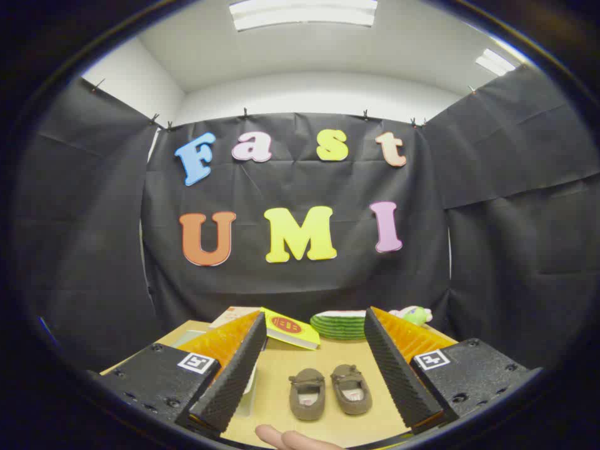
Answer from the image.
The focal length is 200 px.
Prompt: What's the z-distance of the yellow book from the camera? Roughly is fine. Answer "absent" if you can't see it.
Response: The yellow book has a depth from the camera of 69 centimeters.

Prompt: I'd like the distance from the camera to pixel 309,348. Roughly is fine.
Response: Pixel 309,348 sits 62 centimeters from the camera.

Prompt: Find the distance between pixel 267,207 and pixel 189,152. Roughly is fine.
Response: The vector from pixel 267,207 to pixel 189,152 has a length of 73 centimeters.

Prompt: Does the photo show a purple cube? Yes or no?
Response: no

